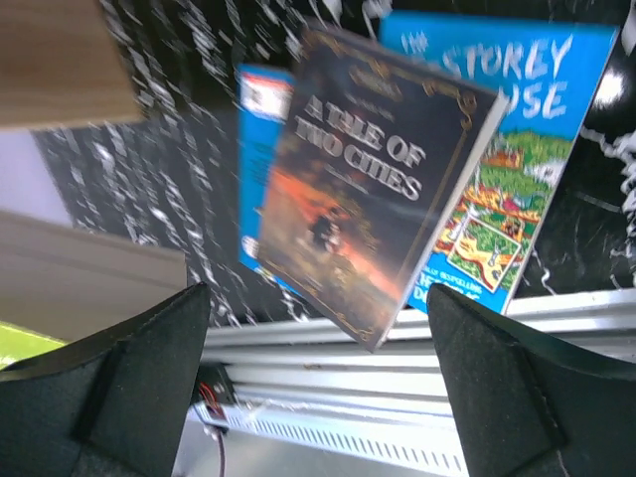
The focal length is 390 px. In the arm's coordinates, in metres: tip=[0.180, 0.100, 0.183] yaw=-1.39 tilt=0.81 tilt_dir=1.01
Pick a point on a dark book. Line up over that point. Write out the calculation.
Dark book: at (385, 138)
Spot straight below the gripper: (441, 218)
Gap right in the picture ≈ -0.042 m
Gap up in the picture ≈ 0.045 m
Picture right, in the arm's axes = (cos(yaw), sin(yaw)) = (cos(-1.39), sin(-1.39)) = (0.180, -0.984)
Picture up, in the arm's axes = (-sin(yaw), cos(yaw)) = (0.984, 0.180)
Move = gap right * picture right + gap up * picture up = -0.042 * (0.180, -0.984) + 0.045 * (0.984, 0.180) = (0.037, 0.049) m
Target = tip + move = (0.180, 0.100) + (0.037, 0.049) = (0.217, 0.149) m
Length of the move = sqrt(0.037^2 + 0.049^2) = 0.061 m
Lined up already (within 0.02 m)? 0.061 >= 0.02, so no
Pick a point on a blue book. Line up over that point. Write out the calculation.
Blue book: at (547, 65)
Spot straight below the gripper: (441, 218)
Gap right in the picture ≈ 0.039 m
Gap up in the picture ≈ 0.086 m
Picture right, in the arm's axes = (cos(yaw), sin(yaw)) = (cos(-1.39), sin(-1.39)) = (0.180, -0.984)
Picture up, in the arm's axes = (-sin(yaw), cos(yaw)) = (0.984, 0.180)
Move = gap right * picture right + gap up * picture up = 0.039 * (0.180, -0.984) + 0.086 * (0.984, 0.180) = (0.092, -0.023) m
Target = tip + move = (0.180, 0.100) + (0.092, -0.023) = (0.272, 0.077) m
Length of the move = sqrt(0.092^2 + (-0.023)^2) = 0.095 m
Lined up already (within 0.02 m)? 0.095 >= 0.02, so no
